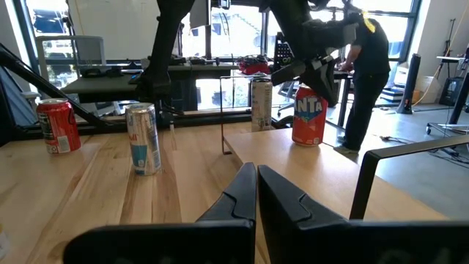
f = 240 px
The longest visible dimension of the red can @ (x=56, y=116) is 119 millimeters.
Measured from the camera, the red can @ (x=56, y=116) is 511 millimeters away.
